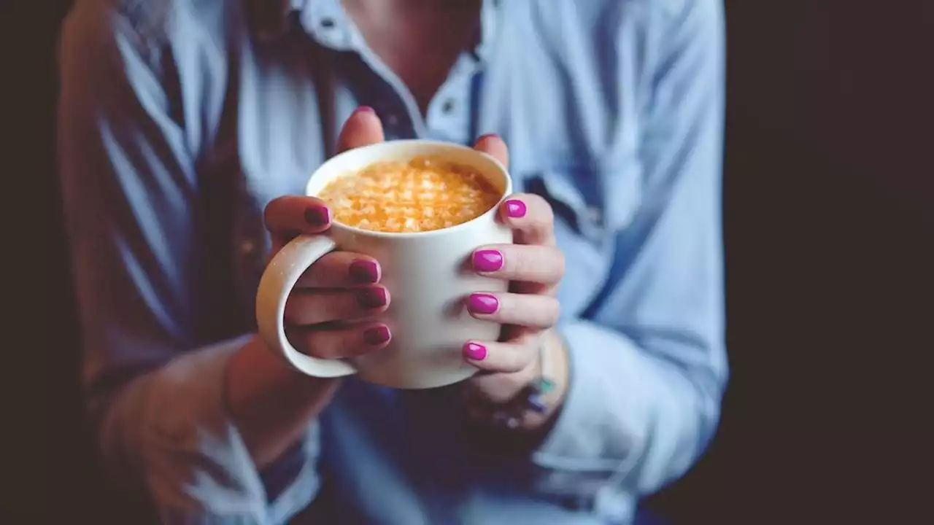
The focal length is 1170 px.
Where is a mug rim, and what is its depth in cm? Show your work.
Pixel: (417, 142)
Edges: (304, 192), (512, 183)
Span in the image = √((512 − 304)² + (192 − 183)²) = 208 px
True span ≈ 9.6 cm
Distance = focal length × true span ÷ span in the image = 1170 × 9.6 ÷ 208 = 54.0 cm
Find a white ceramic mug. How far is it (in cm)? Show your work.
Pixel: (406, 276)
Edges: (323, 375), (491, 157)
Span in the image = √((491 − 323)² + (375 − 157)²) = 275 px
True span ≈ 12.1 cm
Distance = focal length × true span ÷ span in the image = 1170 × 12.1 ÷ 275 = 51.5 cm
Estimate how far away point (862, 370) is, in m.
0.733
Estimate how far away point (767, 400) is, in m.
0.770
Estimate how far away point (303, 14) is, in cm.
67.0
